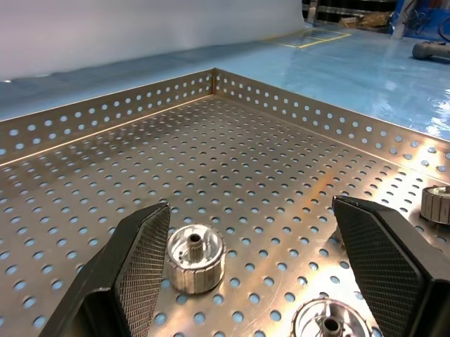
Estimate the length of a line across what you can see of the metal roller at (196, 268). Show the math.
Actual size ≈ 4.3 cm
Endpoints: (196, 224), (196, 293)
Size in pixels = 293 - 224 = 69 px
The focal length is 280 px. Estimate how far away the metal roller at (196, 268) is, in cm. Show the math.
Distance from the camera = focal length × actual size / size in pixels = 280 × 4.3 / 69 = 17.4 cm
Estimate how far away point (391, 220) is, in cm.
7.7
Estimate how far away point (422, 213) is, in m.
0.245
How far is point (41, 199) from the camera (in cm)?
24.2
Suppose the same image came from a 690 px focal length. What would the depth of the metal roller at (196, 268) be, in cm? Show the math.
Distance from the camera = focal length × actual size / size in pixels = 690 × 4.3 / 69 = 43.0 cm
